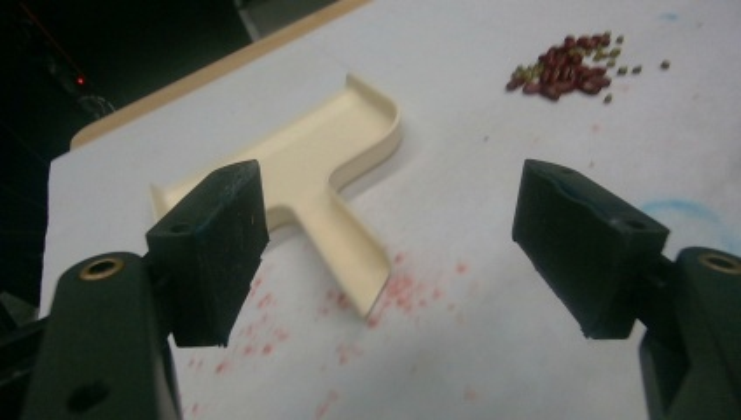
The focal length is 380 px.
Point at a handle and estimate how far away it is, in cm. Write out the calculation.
Position in the image: (348, 247)
Edges: (328, 264), (371, 235)
Span in the image = √((371 − 328)² + (264 − 235)²) = 52 px
Actual span ≈ 2.9 cm
Depth = focal length × actual span ÷ span in the image = 380 × 2.9 ÷ 52 = 21.2 cm
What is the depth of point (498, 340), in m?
0.161
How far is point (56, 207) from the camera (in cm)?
30.7
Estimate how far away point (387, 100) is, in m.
0.275
